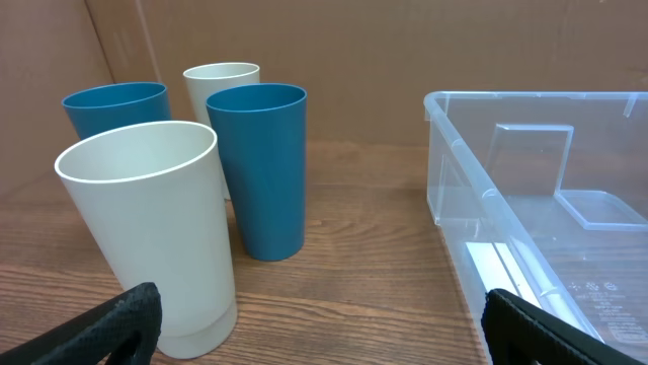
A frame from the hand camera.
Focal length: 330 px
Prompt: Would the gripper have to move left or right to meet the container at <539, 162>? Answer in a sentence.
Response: Aligning the TCP with the container at <539, 162> requires a shift to the right.

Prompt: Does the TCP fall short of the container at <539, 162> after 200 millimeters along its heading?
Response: Yes.

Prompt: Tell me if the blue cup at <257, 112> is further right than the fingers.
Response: No.

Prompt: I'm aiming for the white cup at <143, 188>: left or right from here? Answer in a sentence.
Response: From the hand's current position, the white cup at <143, 188> is to the left.

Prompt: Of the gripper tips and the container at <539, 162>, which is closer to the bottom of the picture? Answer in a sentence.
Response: The gripper tips are nearer the bottom of the picture than the container at <539, 162>.

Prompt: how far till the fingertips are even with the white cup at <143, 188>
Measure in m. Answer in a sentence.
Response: The approach-axis offset between the TCP and the white cup at <143, 188> is 0.082 meters.

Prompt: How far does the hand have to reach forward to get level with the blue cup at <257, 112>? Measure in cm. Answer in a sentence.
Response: Depth-wise, along the approach, the blue cup at <257, 112> lies in front of the fingers by 18.3 centimeters.

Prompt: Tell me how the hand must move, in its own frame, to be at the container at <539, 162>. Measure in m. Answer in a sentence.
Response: The hand-frame displacement from the fingertips to the container at <539, 162> is 0.269 meters to the right, 0.085 meters down and 0.311 meters forward.

